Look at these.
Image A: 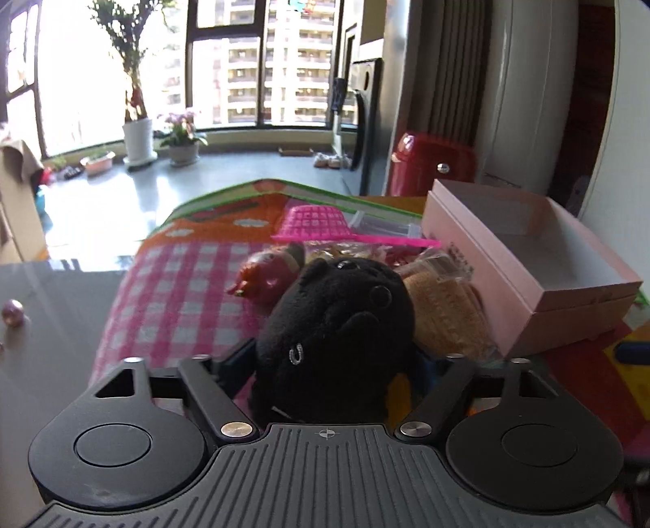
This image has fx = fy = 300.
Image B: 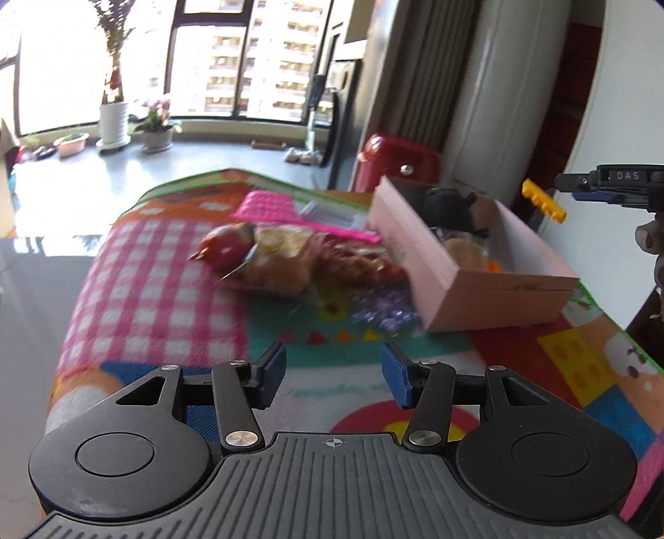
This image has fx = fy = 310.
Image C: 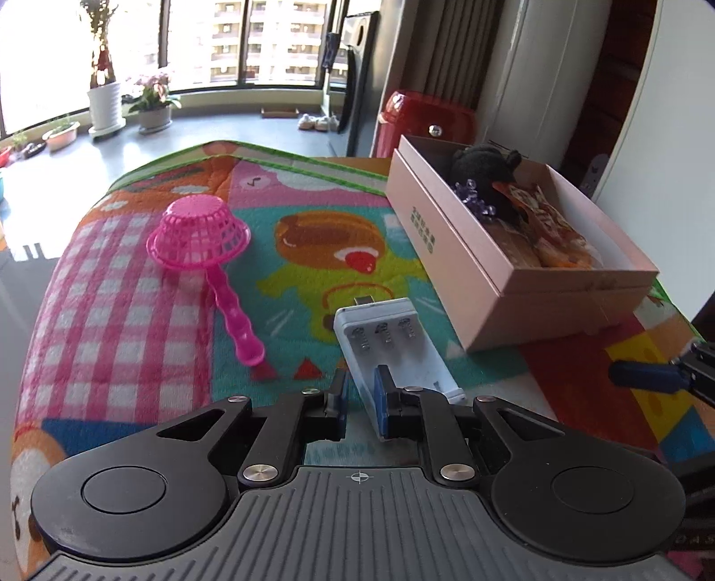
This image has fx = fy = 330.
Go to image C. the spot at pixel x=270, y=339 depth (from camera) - 7 inches
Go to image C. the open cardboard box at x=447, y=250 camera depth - 8 inches
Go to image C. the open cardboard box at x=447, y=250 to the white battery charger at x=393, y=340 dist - 3 inches
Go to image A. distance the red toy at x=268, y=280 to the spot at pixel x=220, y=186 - 74 inches
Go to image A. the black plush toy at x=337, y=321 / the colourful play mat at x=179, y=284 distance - 7 inches
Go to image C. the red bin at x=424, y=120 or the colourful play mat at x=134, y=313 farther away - the red bin
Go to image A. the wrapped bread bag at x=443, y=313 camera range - 7 inches
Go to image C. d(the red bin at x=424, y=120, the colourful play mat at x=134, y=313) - 30 inches
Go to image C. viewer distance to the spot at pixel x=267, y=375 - 7 inches
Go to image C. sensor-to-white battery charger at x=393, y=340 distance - 6 inches
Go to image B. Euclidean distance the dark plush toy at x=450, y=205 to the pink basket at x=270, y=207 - 8 inches
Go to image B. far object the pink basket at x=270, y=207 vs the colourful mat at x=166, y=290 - the pink basket
